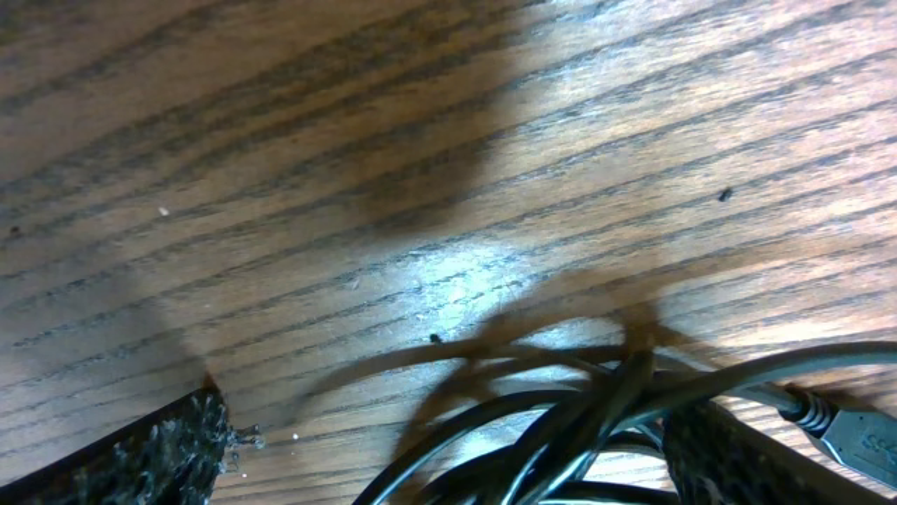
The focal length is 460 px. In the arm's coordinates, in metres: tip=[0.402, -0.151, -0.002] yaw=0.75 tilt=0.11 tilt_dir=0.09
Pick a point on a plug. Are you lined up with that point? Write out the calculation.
Plug: pixel (851, 432)
Where the gripper would land: (443, 393)
Gap right in the image: about 0.097 m
Gap up in the image: about -0.014 m
Image right, in the arm's axes = (cos(yaw), sin(yaw)) = (cos(0.75), sin(0.75)) = (0.732, 0.682)
Image up, in the arm's axes = (-sin(yaw), cos(yaw)) = (-0.682, 0.732)
Move = gap right * image right + gap up * image up = 0.097 * (0.732, 0.682) + (-0.014) * (-0.682, 0.732) = (0.081, 0.056) m
New position = tip + move = (0.402, -0.151) + (0.081, 0.056) = (0.483, -0.095) m
Length of the move = sqrt(0.081^2 + 0.056^2) = 0.098 m
Lined up (within 0.02 m)? 0.098 >= 0.02, so no
